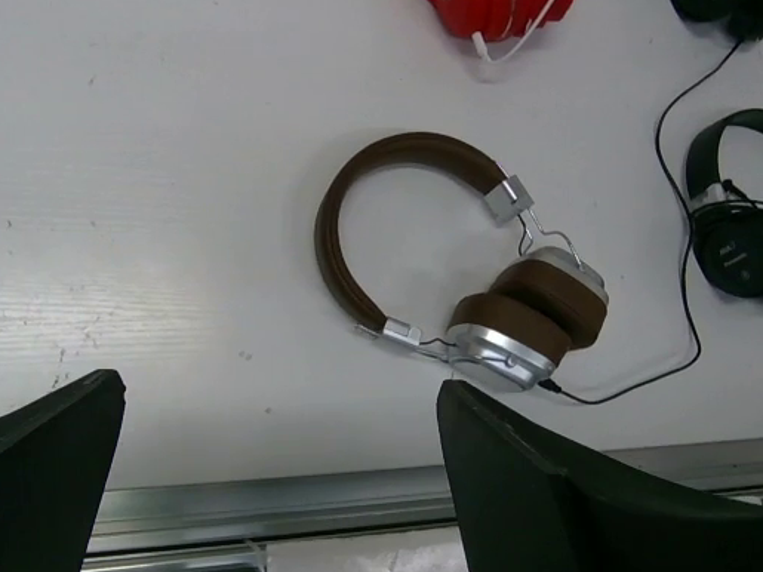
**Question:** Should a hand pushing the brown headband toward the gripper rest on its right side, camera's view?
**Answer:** yes

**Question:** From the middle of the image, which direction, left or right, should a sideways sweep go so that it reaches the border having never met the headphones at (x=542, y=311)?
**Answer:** left

